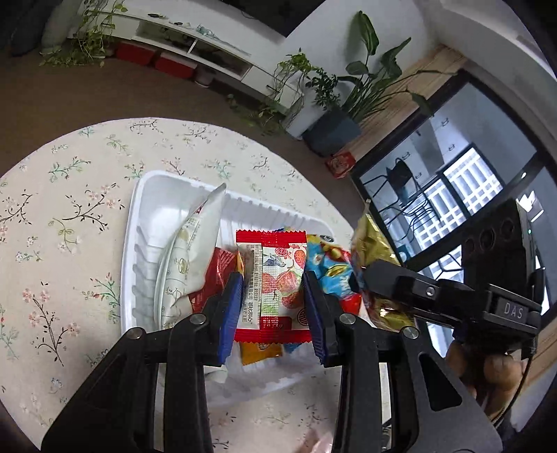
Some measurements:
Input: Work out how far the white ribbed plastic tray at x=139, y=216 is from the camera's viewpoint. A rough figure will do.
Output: 6 inches
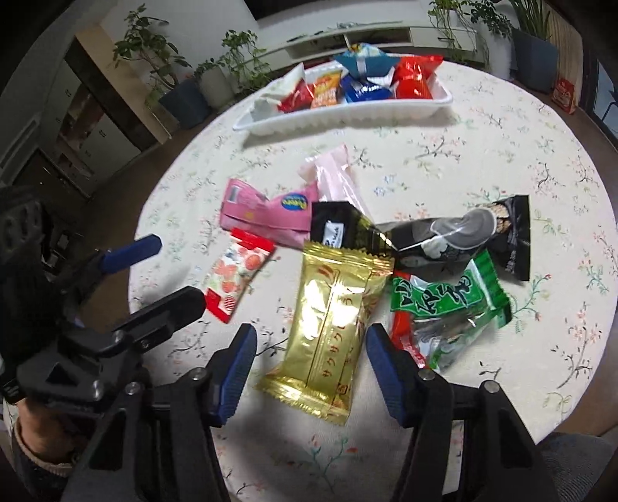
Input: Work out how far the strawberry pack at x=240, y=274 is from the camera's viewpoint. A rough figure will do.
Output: 6 inches
